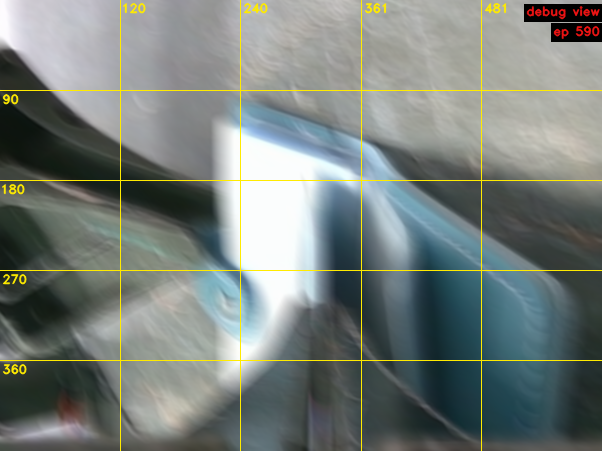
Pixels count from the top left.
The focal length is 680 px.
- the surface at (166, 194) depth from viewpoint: 242 mm
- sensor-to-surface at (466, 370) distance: 130 mm
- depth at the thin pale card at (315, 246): 163 mm
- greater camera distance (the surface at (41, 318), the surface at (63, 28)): the surface at (63, 28)
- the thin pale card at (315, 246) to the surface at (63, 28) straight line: 401 mm
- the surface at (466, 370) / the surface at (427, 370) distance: 13 mm
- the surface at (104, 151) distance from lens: 250 mm
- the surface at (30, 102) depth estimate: 258 mm
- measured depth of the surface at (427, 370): 141 mm
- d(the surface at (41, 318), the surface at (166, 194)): 61 mm
